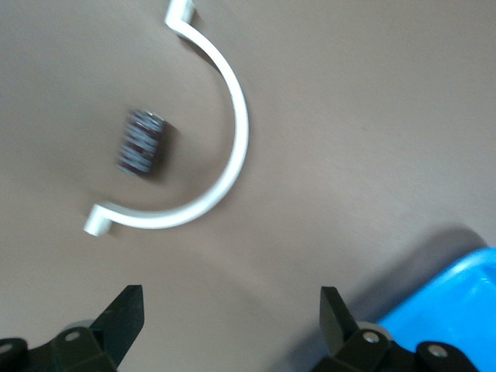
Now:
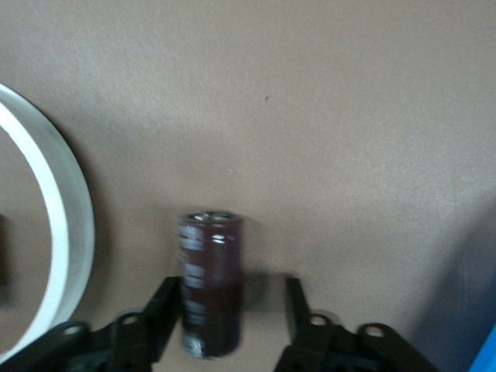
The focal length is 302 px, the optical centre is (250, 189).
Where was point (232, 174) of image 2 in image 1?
[326, 162]
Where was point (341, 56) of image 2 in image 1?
[410, 123]
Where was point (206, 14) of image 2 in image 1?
[352, 68]
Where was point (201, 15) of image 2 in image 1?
[349, 68]
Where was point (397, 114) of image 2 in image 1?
[423, 165]
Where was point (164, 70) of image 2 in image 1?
[316, 89]
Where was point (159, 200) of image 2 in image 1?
[280, 160]
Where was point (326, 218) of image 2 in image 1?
[363, 205]
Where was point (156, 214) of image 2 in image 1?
[275, 167]
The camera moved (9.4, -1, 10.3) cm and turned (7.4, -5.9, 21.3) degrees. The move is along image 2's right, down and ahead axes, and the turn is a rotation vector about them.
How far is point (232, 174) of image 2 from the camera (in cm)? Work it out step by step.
Match in image 1: (326, 162)
Lens distortion: small
Corrected for the turn = (326, 162) rotated by (-7.4, 5.9, -21.3) degrees = (350, 168)
Disparity in x = 350 − 232 = 118 px
Pixels from centre = 350 − 250 = 100 px
Depth = (focal length × move right − pixels from centre × move ahead) ÷ disparity = (302 × 9.4 − 100 × 10.3) ÷ 118 = (2838.8 − 1030) ÷ 118 = 1808.8 ÷ 118 = 15.3 cm
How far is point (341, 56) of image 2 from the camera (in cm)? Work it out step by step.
Match in image 1: (410, 123)
Lens distortion: small
Corrected for the turn = (410, 123) rotated by (-7.4, 5.9, -21.3) degrees = (416, 99)
Disparity in x = 416 − 341 = 75 px
Pixels from centre = 416 − 250 = 166 px
Depth = (focal length × move right − pixels from centre × move ahead) ÷ disparity = (302 × 9.4 − 166 × 10.3) ÷ 75 = (2838.8 − 1709.8) ÷ 75 = 1129 ÷ 75 = 15.1 cm
